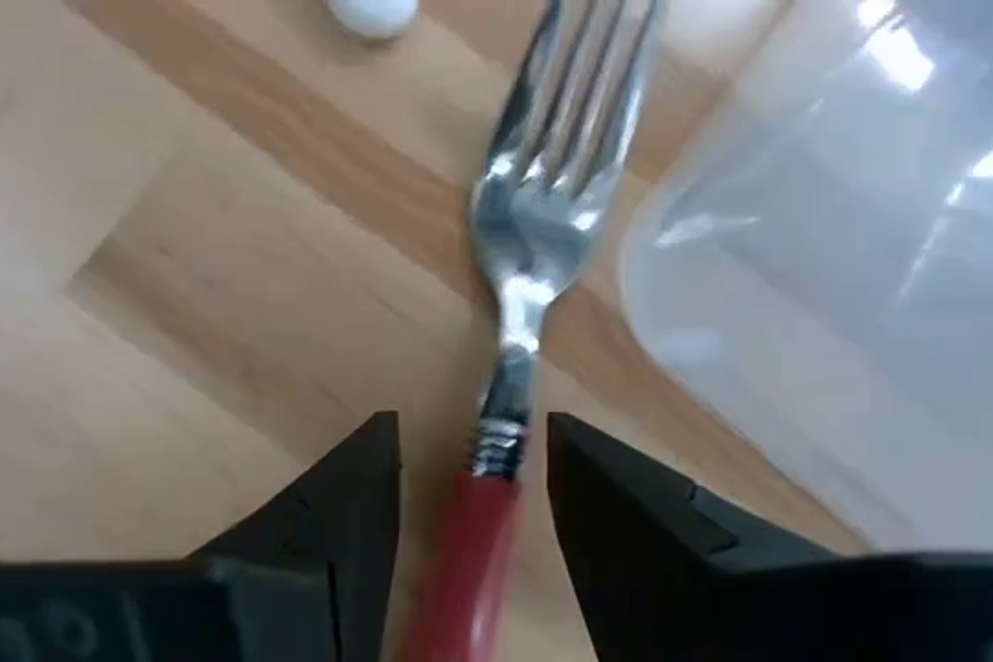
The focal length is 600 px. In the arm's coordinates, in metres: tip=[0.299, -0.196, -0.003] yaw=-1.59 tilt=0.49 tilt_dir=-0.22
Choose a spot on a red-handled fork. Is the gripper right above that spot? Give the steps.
Red-handled fork: at (510, 350)
Spot straight below the gripper: (479, 431)
Error right in the picture ≈ 0.007 m
Error up in the picture ≈ 0.015 m
Picture right, in the arm's axes = (cos(yaw), sin(yaw)) = (cos(-1.59), sin(-1.59)) = (-0.019, -1.000)
Picture up, in the arm's axes = (-sin(yaw), cos(yaw)) = (1.000, -0.019)
Move = error right × picture right + error up × picture up = 0.007 × (-0.019, -1.000) + 0.015 × (1.000, -0.019) = (0.015, -0.007) m
Goal = tip + move = (0.299, -0.196) + (0.015, -0.007) = (0.314, -0.203) m
Distance to move = √(0.015² + (-0.007)²) = 0.017 m
Lined up (within 0.02 m)? 0.017 < 0.02, so yes
